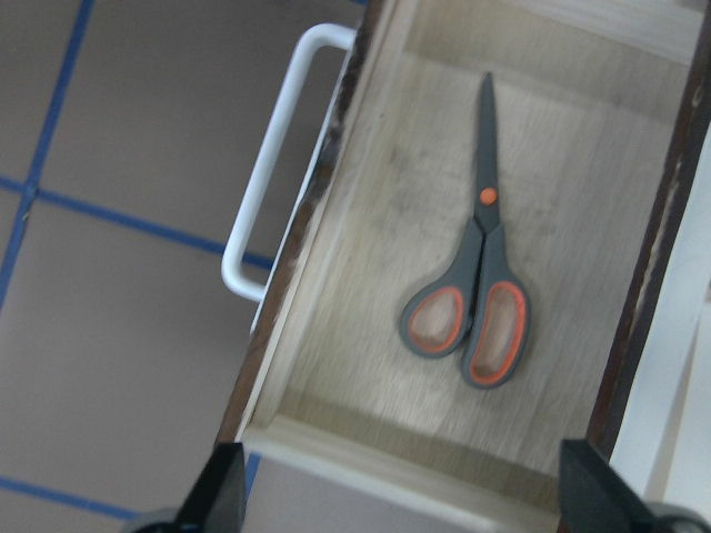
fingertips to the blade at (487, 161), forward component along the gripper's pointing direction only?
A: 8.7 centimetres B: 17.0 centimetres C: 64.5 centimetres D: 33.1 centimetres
B
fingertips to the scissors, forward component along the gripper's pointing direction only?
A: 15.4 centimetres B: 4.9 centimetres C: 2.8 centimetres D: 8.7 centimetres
A
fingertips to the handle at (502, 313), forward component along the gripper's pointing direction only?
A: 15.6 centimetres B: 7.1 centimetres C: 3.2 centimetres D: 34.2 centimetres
A
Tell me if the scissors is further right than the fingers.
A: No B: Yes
B
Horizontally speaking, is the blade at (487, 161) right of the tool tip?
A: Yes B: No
A
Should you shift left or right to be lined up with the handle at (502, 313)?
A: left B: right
B
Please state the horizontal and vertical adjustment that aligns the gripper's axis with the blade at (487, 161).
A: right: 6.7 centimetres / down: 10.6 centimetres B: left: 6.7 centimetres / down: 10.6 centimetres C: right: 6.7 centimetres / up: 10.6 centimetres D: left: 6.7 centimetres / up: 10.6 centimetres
C
